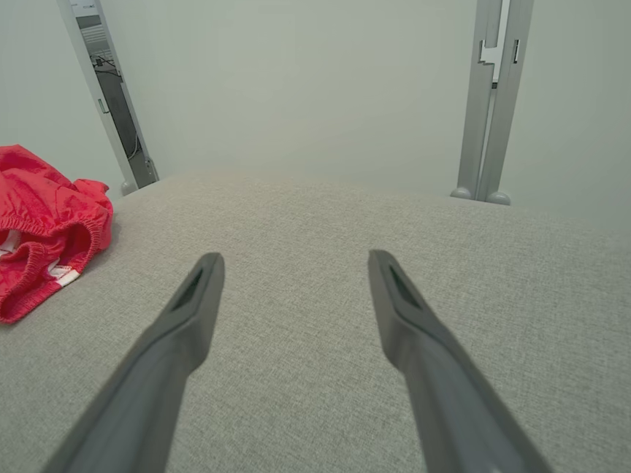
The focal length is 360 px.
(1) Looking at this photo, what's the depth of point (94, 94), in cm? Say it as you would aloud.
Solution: eighty-five centimetres
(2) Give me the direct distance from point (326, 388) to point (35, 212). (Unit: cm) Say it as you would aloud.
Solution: thirty-seven centimetres
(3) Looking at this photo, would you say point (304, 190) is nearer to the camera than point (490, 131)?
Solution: yes
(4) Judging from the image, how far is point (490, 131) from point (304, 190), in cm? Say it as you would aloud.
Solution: forty centimetres
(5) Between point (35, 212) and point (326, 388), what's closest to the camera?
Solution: point (326, 388)
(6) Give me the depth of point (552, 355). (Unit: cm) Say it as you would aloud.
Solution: twenty-three centimetres
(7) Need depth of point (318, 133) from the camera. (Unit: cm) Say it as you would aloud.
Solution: eighty-five centimetres
